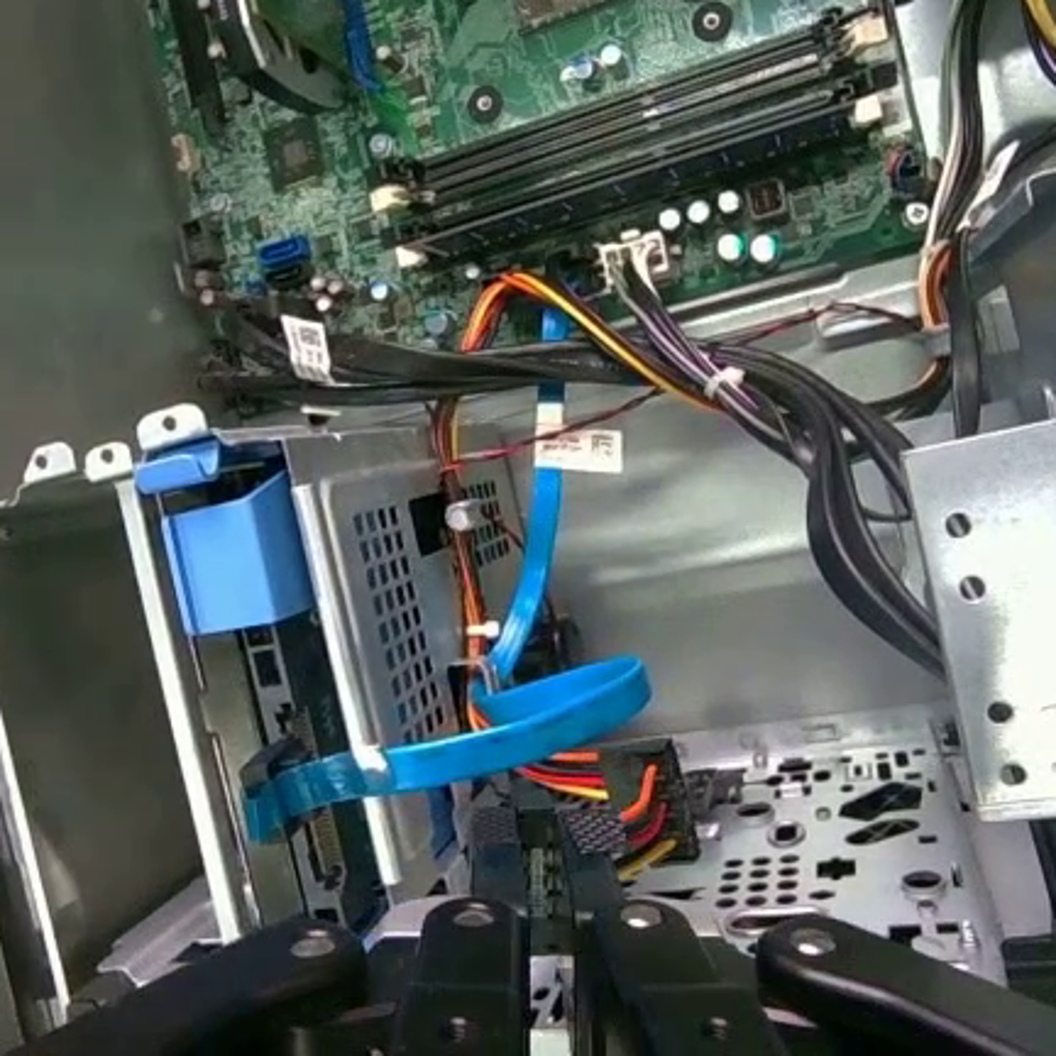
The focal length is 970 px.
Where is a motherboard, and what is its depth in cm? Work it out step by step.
Pixel: (438, 89)
Edge pixels: (169, 114), (910, 114)
Size in the image = 910 − 169 = 741 px
Physical size ≈ 25.6 cm
Distance = focal length × physical size / size in the image = 970 × 25.6 / 741 = 33.5 cm
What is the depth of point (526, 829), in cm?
14.8
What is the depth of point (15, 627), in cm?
24.9
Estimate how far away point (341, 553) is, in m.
0.216
